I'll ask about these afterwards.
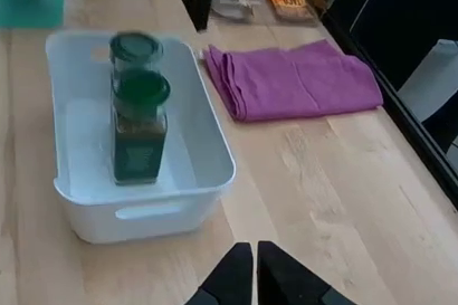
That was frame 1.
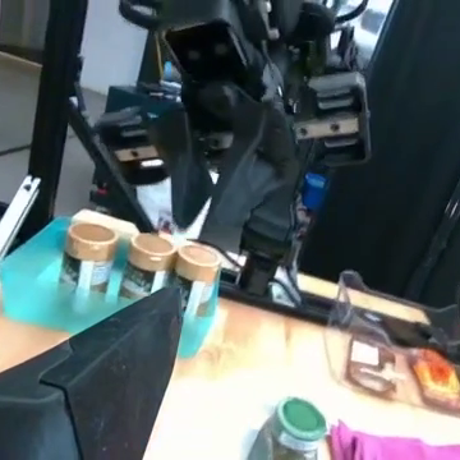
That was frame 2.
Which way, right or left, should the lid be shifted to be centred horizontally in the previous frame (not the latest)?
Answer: right
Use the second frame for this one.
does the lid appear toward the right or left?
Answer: right
